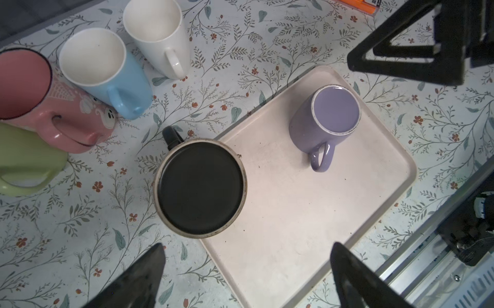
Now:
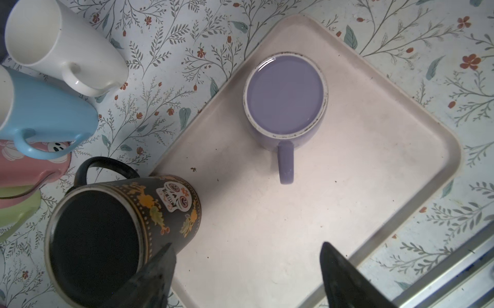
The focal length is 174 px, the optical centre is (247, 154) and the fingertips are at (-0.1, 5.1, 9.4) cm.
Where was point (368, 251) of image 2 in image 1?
[364, 231]
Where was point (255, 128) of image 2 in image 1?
[316, 124]
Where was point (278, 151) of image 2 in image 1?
[324, 145]
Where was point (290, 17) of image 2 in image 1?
[322, 66]
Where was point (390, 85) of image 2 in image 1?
[380, 122]
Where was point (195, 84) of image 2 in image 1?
[247, 92]
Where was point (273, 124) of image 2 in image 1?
[329, 124]
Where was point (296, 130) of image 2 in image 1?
[342, 130]
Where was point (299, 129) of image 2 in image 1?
[344, 131]
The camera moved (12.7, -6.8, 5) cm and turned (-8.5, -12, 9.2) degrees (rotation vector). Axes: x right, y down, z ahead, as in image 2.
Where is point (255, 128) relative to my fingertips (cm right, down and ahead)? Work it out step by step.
Same point in image 1: (316, 124)
Lens distortion: small
Without the rotation = (316, 124) rotated by (8.5, 12, -9.2) degrees = (358, 75)
Shift in x = 358 - 255 = 103 px
Pixels from centre = 358 - 247 = 111 px
Depth = (focal length × move right - pixels from centre × move ahead) / shift = (174 × 12.7 - 111 × 5) / 103 = (2209.8 - 555) / 103 = 1654.8 / 103 = 16.1 cm
Right of the camera ≈ 0.7 cm
Down from the camera ≈ -2.2 cm
From the fingertips = (right, down, depth) - fingertips = (0.7, -2.2, 16.1) - (-0.1, 5.1, 9.4) = (0.8, -7.3, 6.7) cm
Would closing now pinch that exact spot? no
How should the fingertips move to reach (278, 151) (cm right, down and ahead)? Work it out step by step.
Same point in image 1: (324, 145)
Lens distortion: small
Without the rotation = (324, 145) rotated by (8.5, 12, -9.2) degrees = (370, 98)
Shift in x = 370 - 278 = 92 px
Pixels from centre = 370 - 247 = 123 px
Depth = (focal length × move right - pixels from centre × move ahead) / shift = (174 × 12.7 - 123 × 5) / 92 = (2209.8 - 615) / 92 = 1594.8 / 92 = 17.3 cm
Right of the camera = (x - centre x) × depth / focal length = (278 - 247) × 17.3 / 174 = 3.1 cm
Down from the camera = (y - centre y) × depth / focal length = (151 - 154) × 17.3 / 174 = -0.3 cm
From the fingertips = (right, down, depth) - fingertips = (3.1, -0.3, 17.3) - (-0.1, 5.1, 9.4) = (3.2, -5.4, 7.9) cm
Would closing now pinch that exact spot? no
